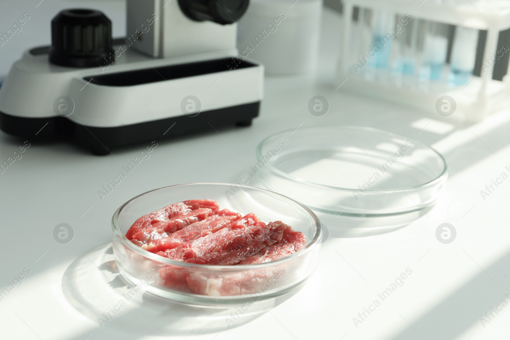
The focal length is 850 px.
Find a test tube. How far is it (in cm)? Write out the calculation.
Position in the image: (409, 53)
Edges: (405, 85), (414, 18)
Size in the image = √((414 - 405)² + (85 - 18)²) = 68 px
Actual size ≈ 4.7 cm
Depth = focal length × actual size / size in the image = 850 × 4.7 / 68 = 58.8 cm
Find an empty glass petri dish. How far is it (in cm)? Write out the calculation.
Position in the image: (353, 175)
Edges: (258, 160), (441, 189)
Size in the image = √((441 - 258)² + (189 - 160)²) = 185 px
Actual size ≈ 10.6 cm
Depth = focal length × actual size / size in the image = 850 × 10.6 / 185 = 48.7 cm
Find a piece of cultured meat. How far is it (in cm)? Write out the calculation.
Position in the image: (219, 239)
Edges: (169, 258), (264, 223)
Size in the image = √((264 - 169)² + (258 - 223)²) = 101 px
Actual size ≈ 4.6 cm
Depth = focal length × actual size / size in the image = 850 × 4.6 / 101 = 38.7 cm
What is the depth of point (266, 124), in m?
0.552
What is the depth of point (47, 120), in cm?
48.0
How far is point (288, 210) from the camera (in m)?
0.418
